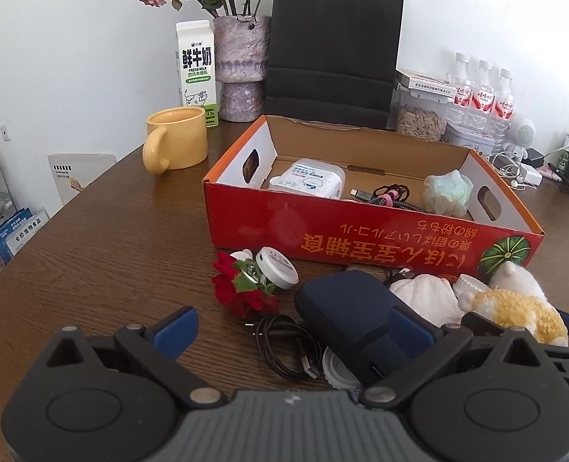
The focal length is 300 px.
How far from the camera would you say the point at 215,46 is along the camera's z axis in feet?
1.712

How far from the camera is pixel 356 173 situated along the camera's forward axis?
43.5 cm

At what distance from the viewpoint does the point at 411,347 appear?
108mm

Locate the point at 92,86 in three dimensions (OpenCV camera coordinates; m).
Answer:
(-0.622, -0.465, 0.733)

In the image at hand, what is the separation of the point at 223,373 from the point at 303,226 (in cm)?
13.3

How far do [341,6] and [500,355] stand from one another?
599 mm

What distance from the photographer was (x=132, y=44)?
0.639 m

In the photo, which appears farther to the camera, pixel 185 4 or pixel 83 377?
pixel 185 4

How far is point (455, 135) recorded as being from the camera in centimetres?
51.8

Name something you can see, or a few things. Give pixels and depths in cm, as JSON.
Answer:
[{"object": "red artificial rose", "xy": [243, 288], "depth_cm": 19.8}, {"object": "dark brown wooden bench", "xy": [108, 256], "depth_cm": 27.3}, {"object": "navy-blue zippered pouch", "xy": [351, 312], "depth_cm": 17.8}, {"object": "round white lidded tin", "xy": [276, 268], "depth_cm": 23.2}, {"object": "black paper bag", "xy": [333, 48], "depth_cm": 49.5}, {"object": "yellow ceramic mug", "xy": [178, 138], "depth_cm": 40.0}]

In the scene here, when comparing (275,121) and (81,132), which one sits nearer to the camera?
(275,121)

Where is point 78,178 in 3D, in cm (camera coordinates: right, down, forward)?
(-80.9, -20.7, 95.8)

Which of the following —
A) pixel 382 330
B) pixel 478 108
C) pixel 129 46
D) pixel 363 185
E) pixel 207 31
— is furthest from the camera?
pixel 129 46

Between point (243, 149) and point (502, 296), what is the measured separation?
11.42 inches

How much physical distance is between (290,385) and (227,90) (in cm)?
59.2

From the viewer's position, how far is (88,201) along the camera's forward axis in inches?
14.12

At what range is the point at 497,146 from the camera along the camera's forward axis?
1.864 feet

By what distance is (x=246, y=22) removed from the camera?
0.476 m
